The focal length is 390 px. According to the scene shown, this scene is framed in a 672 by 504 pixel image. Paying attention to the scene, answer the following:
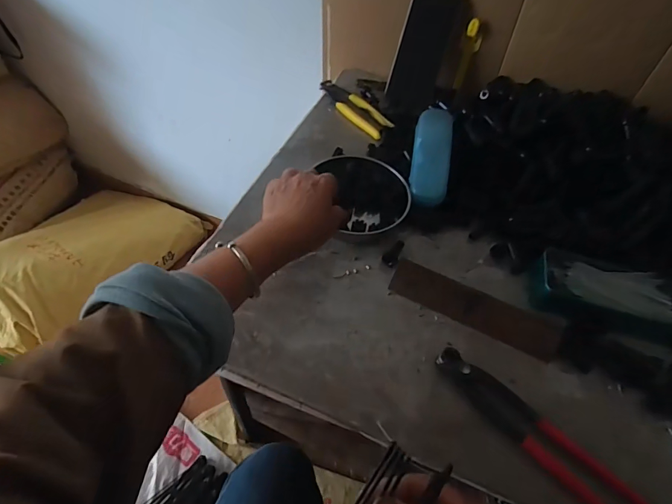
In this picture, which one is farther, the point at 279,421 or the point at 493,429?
the point at 279,421

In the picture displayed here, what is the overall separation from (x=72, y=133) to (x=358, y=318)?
4.774ft

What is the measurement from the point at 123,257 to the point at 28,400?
1.150 meters

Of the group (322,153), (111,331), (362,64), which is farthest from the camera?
(362,64)

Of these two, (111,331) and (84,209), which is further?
(84,209)

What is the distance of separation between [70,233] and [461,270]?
122.3cm

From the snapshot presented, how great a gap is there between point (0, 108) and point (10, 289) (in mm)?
591

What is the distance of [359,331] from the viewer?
0.413 m

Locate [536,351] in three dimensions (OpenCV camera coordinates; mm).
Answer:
(214, 107, 423)

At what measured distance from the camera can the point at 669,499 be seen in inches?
14.01

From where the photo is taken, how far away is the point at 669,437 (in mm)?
388

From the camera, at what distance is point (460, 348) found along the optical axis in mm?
419

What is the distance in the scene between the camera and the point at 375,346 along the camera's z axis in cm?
40.7

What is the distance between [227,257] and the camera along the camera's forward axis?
313 millimetres

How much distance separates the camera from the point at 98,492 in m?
0.179

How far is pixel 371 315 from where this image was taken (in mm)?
426

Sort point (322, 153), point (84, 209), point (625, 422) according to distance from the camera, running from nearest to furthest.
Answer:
point (625, 422)
point (322, 153)
point (84, 209)

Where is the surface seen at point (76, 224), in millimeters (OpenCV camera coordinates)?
(-856, -90, 1229)

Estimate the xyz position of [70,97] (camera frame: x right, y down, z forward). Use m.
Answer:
(-0.920, -0.533, 1.297)

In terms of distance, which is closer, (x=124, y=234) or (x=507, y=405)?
(x=507, y=405)

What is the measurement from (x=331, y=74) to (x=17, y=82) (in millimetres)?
1072

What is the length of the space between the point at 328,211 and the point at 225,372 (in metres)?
0.199

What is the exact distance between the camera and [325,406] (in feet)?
1.199
